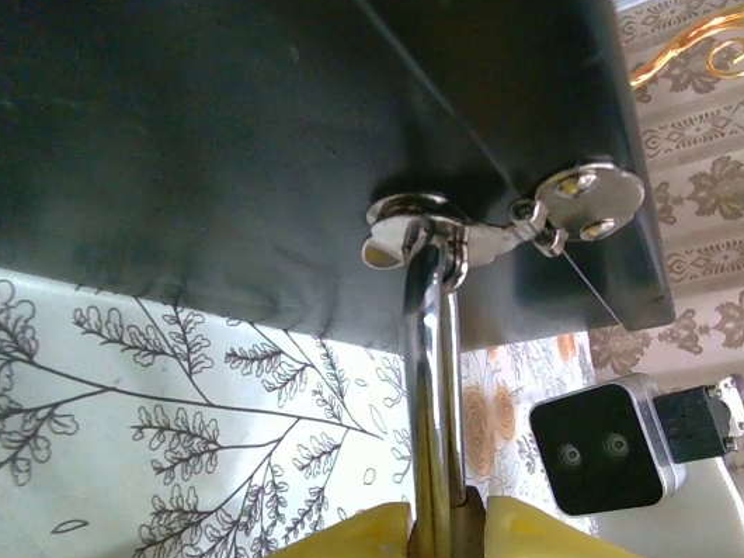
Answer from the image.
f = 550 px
According to the wrist camera, the shiny metal hasp at (413, 217) sits relative to the claw's center line at 5.5 centimeters up.
The shiny metal hasp at (413, 217) is at a depth of 6.8 centimeters.
For the TCP to aim directly at the thin silvery shackle at (433, 373), the required in-plane correction is 0.2 centimeters to the left and 4.0 centimeters up.
From the viewpoint of this photo, the thin silvery shackle at (433, 373) is 6.4 centimeters away.
